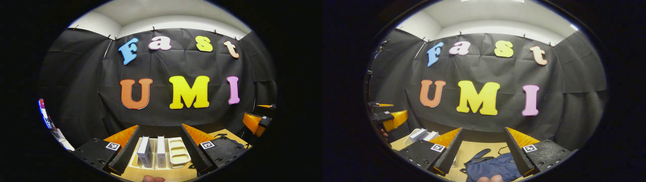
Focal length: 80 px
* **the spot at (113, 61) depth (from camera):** 0.65 m
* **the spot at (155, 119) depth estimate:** 0.61 m
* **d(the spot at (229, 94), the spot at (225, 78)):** 0.17 m
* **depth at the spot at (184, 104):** 0.60 m
